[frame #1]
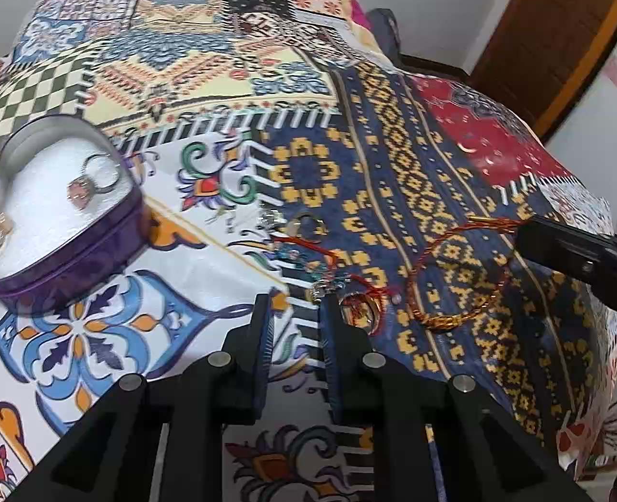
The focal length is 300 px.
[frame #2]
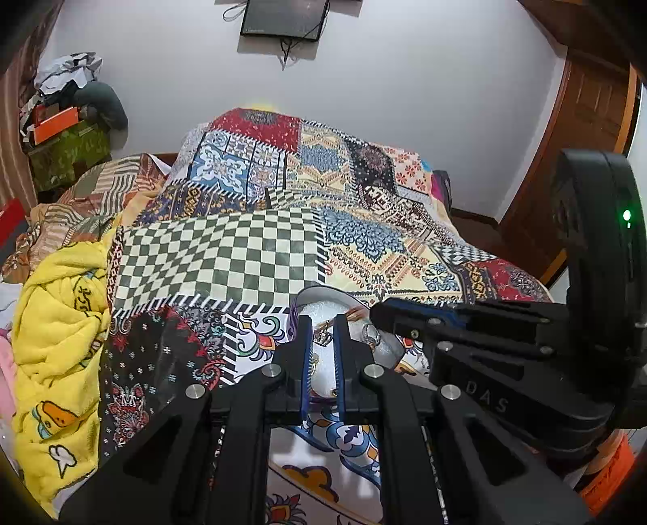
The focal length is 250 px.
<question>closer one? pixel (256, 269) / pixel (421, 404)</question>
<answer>pixel (421, 404)</answer>
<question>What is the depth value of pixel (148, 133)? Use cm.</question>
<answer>108.1 cm</answer>
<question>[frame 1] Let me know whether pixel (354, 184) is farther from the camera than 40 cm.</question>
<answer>no</answer>
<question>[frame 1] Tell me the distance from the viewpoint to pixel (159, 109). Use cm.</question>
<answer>14.5 cm</answer>
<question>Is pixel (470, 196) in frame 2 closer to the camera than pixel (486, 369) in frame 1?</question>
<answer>no</answer>
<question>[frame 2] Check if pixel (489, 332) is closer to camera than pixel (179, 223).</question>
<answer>yes</answer>
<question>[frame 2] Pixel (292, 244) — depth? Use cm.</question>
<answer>26.2 cm</answer>
